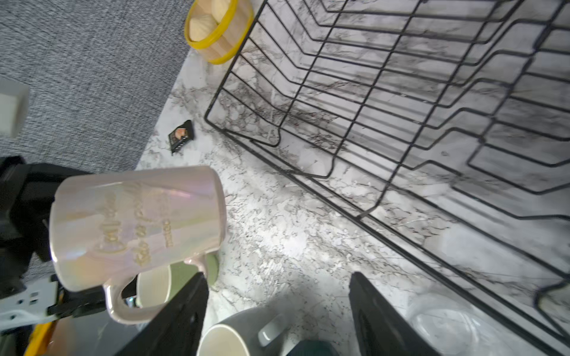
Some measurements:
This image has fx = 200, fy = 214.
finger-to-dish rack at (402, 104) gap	28.4 cm.
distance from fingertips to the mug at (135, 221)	12.3 cm.
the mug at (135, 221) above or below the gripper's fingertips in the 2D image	Above.
